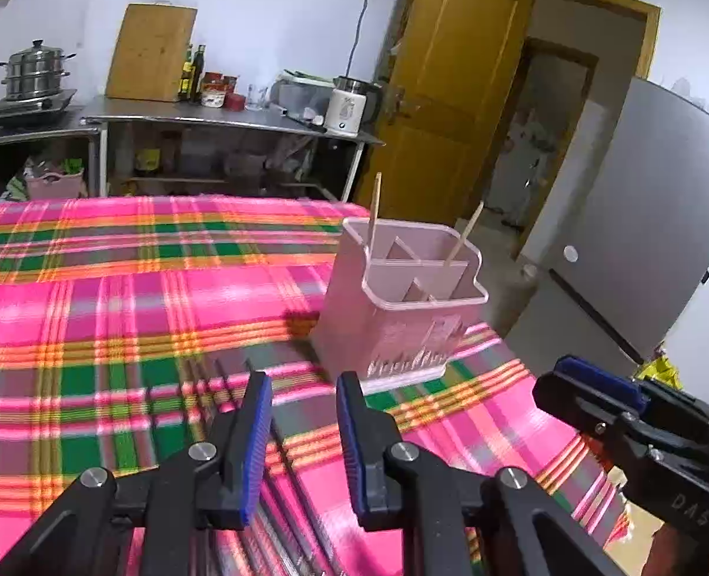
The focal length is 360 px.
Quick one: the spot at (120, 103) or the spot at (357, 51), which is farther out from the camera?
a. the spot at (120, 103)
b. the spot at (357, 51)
b. the spot at (357, 51)
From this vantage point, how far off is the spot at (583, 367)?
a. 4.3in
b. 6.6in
b. 6.6in
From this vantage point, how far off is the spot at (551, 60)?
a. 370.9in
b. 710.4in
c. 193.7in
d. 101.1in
d. 101.1in
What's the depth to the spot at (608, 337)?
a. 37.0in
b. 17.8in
a. 37.0in
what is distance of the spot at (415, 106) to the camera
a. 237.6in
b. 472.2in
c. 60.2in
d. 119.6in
c. 60.2in
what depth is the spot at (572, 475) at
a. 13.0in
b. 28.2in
a. 13.0in
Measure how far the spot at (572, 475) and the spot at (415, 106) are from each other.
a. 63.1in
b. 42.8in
a. 63.1in
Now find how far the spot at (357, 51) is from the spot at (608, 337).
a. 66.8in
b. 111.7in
a. 66.8in
